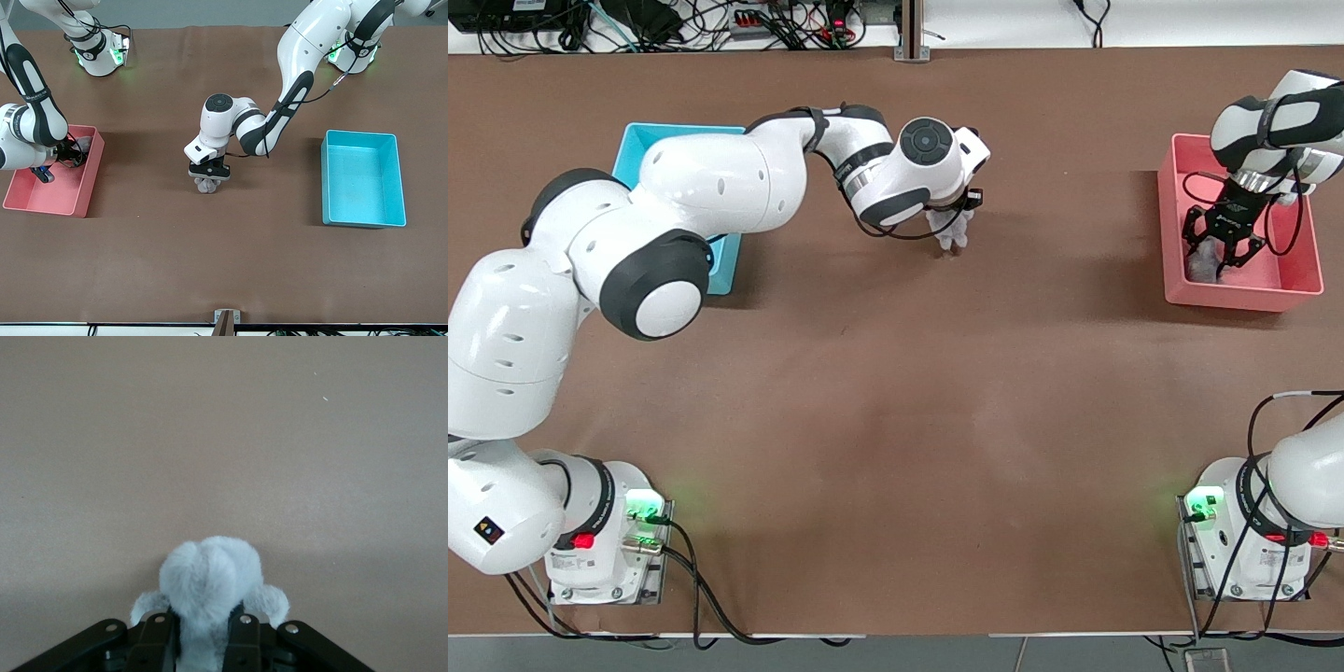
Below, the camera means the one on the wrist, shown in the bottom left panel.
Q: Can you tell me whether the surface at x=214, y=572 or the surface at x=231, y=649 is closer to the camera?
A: surface at x=231, y=649
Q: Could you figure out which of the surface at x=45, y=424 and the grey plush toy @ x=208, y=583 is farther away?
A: surface at x=45, y=424
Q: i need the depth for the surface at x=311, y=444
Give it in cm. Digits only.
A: 22.0
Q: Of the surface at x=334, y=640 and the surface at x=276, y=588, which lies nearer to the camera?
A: surface at x=276, y=588
